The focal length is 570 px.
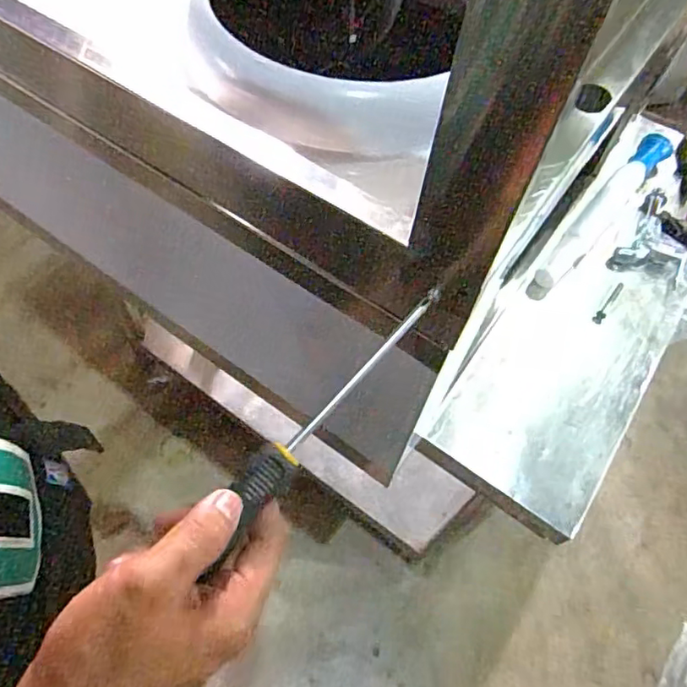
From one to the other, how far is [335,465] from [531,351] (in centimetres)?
64.7

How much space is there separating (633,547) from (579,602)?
0.655 feet

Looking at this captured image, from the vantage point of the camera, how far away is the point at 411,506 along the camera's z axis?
4.000 ft

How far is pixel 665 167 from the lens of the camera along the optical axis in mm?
931

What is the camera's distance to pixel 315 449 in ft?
4.204

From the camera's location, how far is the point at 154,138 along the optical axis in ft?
1.355

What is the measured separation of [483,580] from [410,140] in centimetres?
112.3

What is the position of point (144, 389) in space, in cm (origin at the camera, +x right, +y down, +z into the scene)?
(-50.6, 11.5, 145.0)

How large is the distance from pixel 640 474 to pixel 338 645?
2.842 ft

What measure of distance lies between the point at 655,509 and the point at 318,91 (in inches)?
56.68

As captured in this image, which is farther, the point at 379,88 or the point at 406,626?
the point at 406,626

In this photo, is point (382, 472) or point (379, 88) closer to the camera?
point (379, 88)

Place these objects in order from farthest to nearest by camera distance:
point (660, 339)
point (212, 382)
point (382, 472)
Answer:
point (212, 382)
point (660, 339)
point (382, 472)

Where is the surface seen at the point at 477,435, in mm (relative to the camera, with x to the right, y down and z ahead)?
(157, 108, 676)

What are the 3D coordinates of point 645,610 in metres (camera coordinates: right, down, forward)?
(0.676, 0.598, 1.302)

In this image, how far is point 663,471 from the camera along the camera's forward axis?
4.906ft

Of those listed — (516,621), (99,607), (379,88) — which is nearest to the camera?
(99,607)

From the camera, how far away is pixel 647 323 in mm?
753

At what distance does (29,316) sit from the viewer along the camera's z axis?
166.7cm

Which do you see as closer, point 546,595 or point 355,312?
point 355,312

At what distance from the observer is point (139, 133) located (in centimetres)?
42.1

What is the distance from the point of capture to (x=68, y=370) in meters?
1.463

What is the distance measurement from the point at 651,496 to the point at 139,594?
59.57 inches
